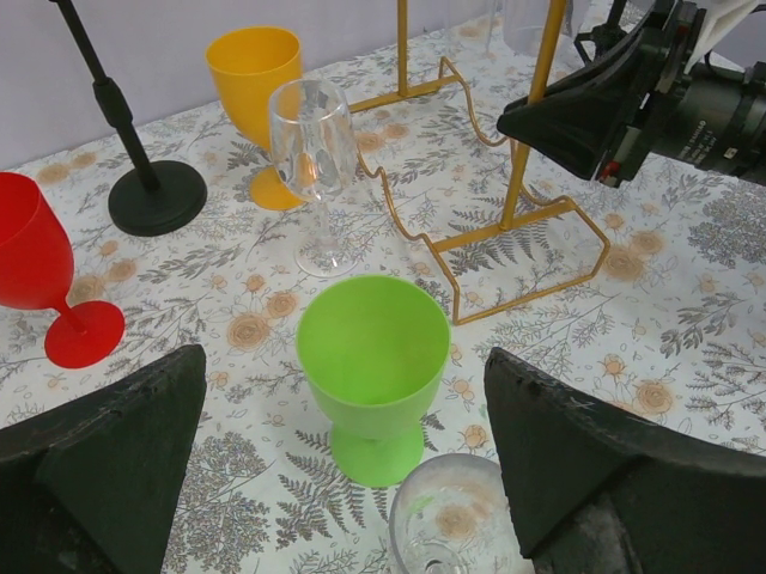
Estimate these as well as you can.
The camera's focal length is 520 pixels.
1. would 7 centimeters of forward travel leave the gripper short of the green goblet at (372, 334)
yes
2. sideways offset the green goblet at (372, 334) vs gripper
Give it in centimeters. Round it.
The left/right gap between the gripper fingers and the green goblet at (372, 334) measures 2 centimeters right.
